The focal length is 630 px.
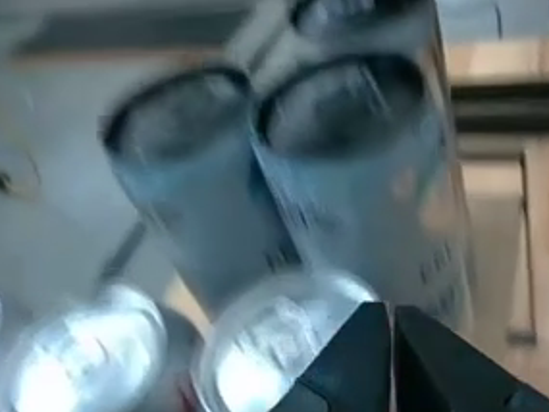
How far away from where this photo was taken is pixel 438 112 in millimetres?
178

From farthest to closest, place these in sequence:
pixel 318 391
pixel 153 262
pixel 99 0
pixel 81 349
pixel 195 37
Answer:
pixel 99 0 > pixel 195 37 > pixel 153 262 > pixel 81 349 > pixel 318 391

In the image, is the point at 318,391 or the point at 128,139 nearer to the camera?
the point at 318,391

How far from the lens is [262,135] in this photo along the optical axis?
18.4cm

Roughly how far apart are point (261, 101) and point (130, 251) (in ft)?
6.08

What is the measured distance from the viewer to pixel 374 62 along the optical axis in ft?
0.62

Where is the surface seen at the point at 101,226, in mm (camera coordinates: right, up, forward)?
(-567, -69, 2128)

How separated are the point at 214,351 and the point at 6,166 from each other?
104.49 inches

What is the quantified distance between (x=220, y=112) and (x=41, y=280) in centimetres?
197.6

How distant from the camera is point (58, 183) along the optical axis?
2.40 m

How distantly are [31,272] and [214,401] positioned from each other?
2064 millimetres

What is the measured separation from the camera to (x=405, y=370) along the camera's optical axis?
0.09 m

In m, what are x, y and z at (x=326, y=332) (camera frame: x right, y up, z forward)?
(0.014, -0.034, 0.167)

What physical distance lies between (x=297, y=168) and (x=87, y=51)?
127.68 inches

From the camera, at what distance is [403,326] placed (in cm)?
9.2

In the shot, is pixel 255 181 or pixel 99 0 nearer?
pixel 255 181

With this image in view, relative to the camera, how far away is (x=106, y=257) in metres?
2.01

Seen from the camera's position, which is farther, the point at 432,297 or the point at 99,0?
the point at 99,0

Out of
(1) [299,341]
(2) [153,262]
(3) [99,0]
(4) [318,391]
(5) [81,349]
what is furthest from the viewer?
(3) [99,0]

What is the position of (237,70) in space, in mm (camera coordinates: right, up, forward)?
(-12, 46, 217)

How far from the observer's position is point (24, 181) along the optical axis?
8.139 feet

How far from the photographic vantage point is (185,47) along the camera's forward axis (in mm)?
2904
